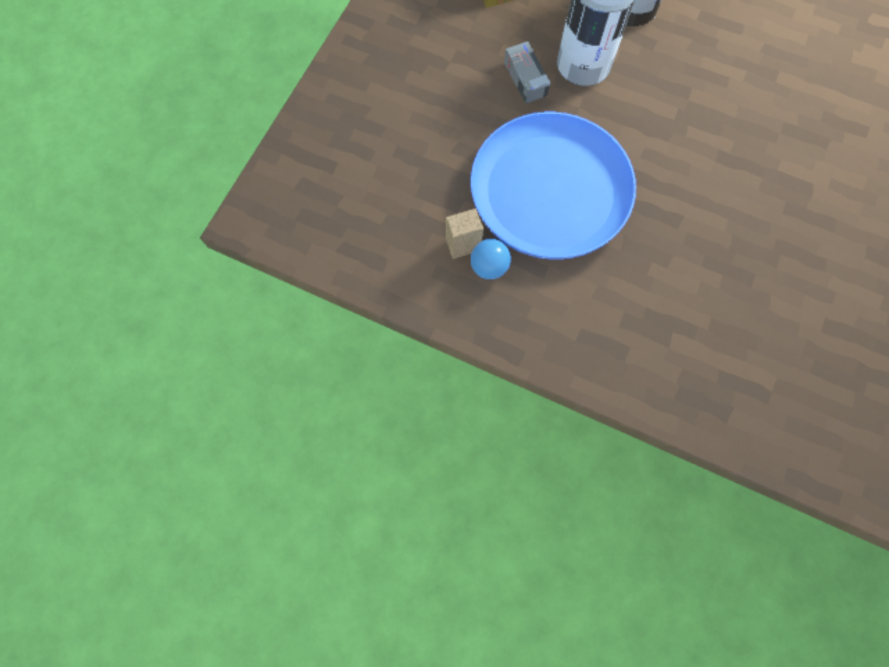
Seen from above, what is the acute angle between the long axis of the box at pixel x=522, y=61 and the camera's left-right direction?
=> 68°
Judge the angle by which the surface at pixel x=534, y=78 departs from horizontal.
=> 1°
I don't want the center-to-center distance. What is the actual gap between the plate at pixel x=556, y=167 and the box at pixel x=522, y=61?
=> 3 cm
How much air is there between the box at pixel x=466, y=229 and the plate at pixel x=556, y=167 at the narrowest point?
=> 1 cm
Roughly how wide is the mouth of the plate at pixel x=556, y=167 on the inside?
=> 18 cm
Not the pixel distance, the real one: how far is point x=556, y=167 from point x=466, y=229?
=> 16 cm
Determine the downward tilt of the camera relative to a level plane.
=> 73°
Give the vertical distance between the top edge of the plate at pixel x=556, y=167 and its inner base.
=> 2 cm
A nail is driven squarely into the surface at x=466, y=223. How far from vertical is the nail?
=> 0°
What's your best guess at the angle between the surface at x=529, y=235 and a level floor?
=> 1°
